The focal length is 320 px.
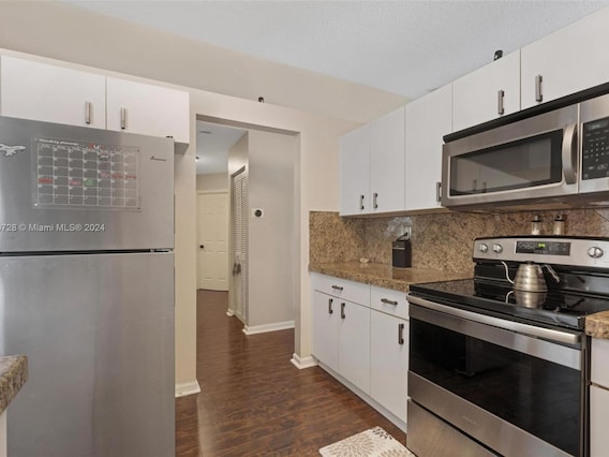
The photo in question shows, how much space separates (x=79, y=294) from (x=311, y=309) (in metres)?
1.94

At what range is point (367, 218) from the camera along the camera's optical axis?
317cm

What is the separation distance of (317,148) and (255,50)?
1.01 m

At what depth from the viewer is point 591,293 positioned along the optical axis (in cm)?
142

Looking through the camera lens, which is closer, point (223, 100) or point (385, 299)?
point (385, 299)

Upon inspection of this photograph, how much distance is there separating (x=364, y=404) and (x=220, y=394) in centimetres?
108

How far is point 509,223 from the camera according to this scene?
1.96 m

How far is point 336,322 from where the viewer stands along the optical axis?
8.42 feet

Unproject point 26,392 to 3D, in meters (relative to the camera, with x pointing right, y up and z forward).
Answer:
(-1.08, -0.64, 1.27)

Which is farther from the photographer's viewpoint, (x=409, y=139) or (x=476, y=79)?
(x=409, y=139)

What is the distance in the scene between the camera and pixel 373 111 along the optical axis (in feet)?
11.7

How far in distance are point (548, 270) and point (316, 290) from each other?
1746 mm

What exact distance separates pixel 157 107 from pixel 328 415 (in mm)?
2255

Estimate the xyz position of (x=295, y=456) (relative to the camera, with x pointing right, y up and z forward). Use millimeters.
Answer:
(-48, -1252, 1764)

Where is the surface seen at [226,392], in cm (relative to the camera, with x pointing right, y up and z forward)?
(-60, -126, 248)

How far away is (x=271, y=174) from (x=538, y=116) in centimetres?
315

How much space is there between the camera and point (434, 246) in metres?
2.48

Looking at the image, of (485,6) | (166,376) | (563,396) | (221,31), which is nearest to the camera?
(563,396)

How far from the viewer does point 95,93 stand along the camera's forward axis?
70.2 inches

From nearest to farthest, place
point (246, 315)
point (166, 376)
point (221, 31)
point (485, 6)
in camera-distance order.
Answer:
point (166, 376), point (485, 6), point (221, 31), point (246, 315)

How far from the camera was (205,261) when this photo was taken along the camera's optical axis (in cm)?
705

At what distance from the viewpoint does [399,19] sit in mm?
2371

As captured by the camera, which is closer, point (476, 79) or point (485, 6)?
point (476, 79)
